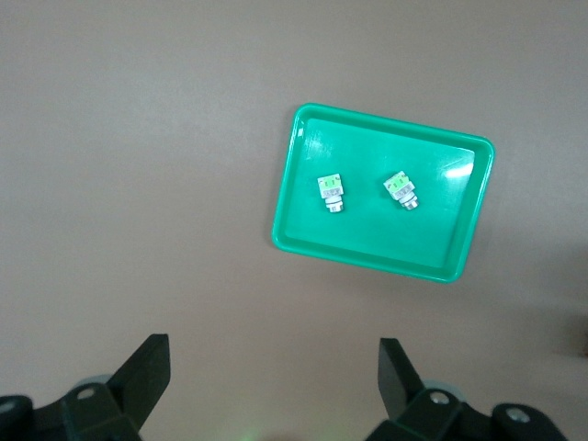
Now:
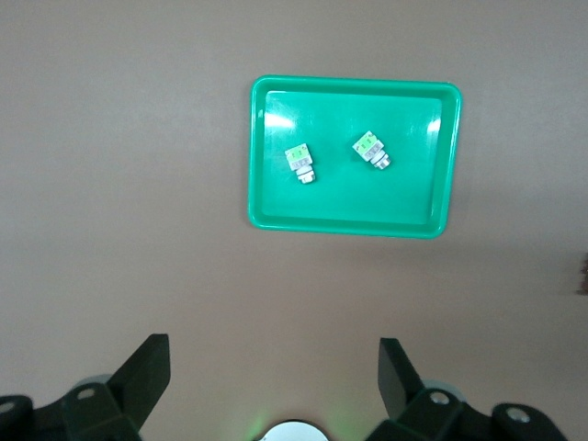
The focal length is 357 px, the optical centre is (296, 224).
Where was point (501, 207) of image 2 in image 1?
[516, 262]
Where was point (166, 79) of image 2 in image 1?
[212, 91]
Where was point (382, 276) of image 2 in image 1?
[392, 312]
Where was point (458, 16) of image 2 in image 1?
[501, 77]
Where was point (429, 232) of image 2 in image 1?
[445, 277]
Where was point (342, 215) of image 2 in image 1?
[362, 248]
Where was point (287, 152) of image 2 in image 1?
[320, 179]
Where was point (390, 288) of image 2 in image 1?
[398, 326]
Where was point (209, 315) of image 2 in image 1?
[214, 328]
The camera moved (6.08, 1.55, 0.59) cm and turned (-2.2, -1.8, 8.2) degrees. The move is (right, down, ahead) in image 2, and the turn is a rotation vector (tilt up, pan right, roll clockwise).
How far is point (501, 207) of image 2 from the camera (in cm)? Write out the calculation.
In image 1: (516, 262)
Lens distortion: small
Corrected for the turn = (516, 262) rotated by (2.2, 1.8, -8.2) degrees = (534, 216)
Shift in x = 534 - 501 = 33 px
Pixels from centre = 534 - 296 = 238 px
Depth = (focal length * move right - pixels from centre * move ahead) / shift = (357 * 6.08 - 238 * 0.59) / 33 = (2170.56 - 140.42) / 33 = 2030.14 / 33 = 61.5 cm
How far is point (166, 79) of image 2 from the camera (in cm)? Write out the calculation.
In image 1: (212, 91)
Lens distortion: small
Corrected for the turn = (212, 91) rotated by (2.2, 1.8, -8.2) degrees = (203, 89)
Shift in x = 203 - 166 = 37 px
Pixels from centre = 203 - 296 = -93 px
Depth = (focal length * move right - pixels from centre * move ahead) / shift = (357 * 6.08 - (-93) * 0.59) / 37 = (2170.56 - (-54.87)) / 37 = 2225.43 / 37 = 60.1 cm
